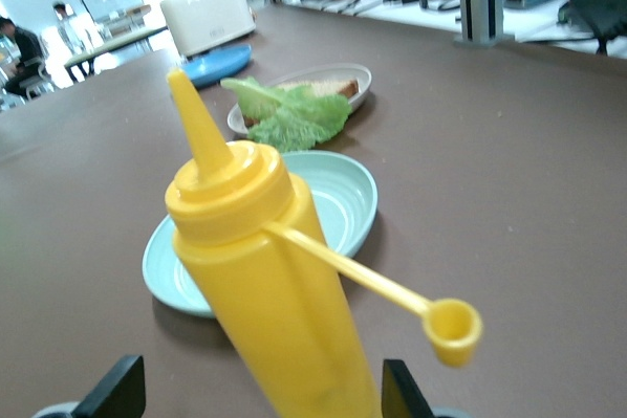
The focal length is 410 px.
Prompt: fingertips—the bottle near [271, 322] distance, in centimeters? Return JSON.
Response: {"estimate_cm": 4.9}

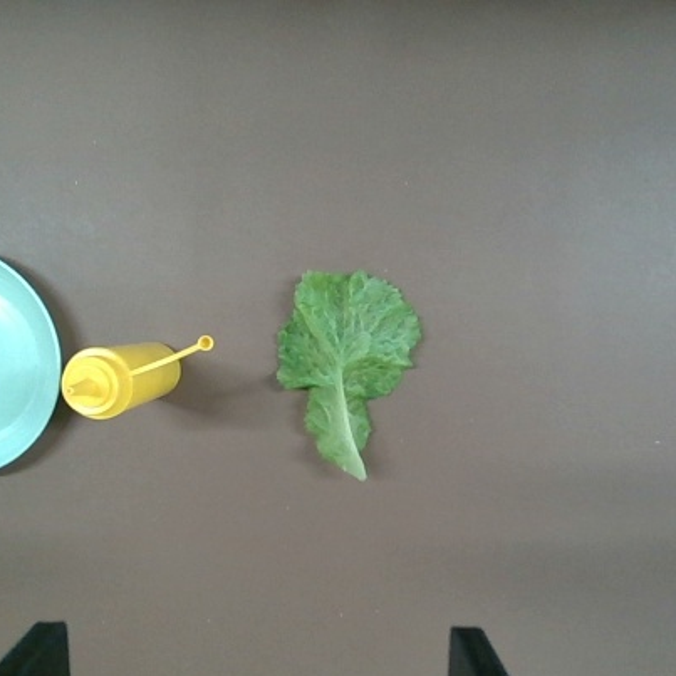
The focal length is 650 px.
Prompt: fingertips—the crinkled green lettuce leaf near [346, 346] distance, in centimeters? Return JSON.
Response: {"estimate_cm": 38.9}

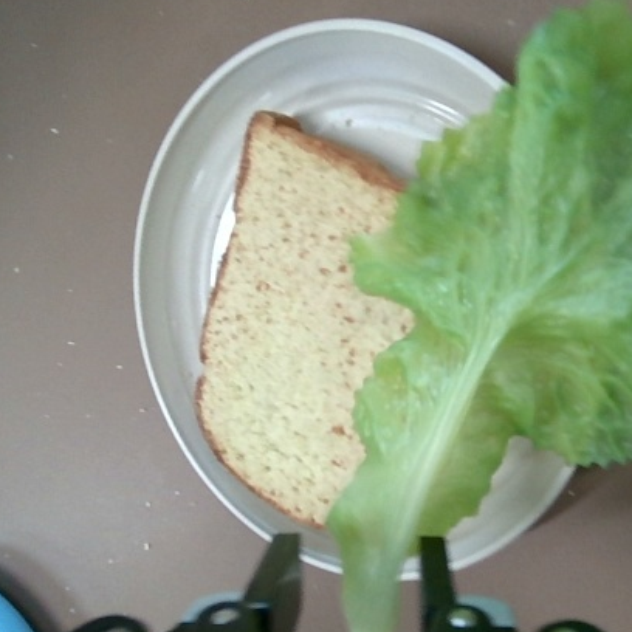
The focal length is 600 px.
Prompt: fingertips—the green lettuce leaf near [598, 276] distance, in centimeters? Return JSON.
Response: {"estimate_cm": 10.2}

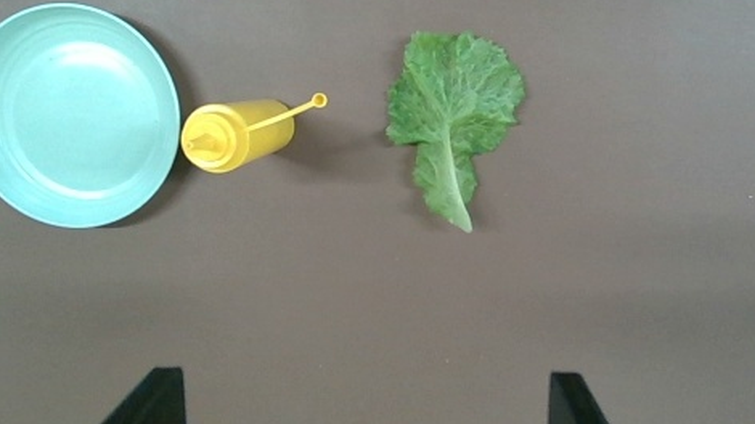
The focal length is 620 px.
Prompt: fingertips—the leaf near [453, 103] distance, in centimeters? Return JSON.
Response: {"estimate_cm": 38.9}

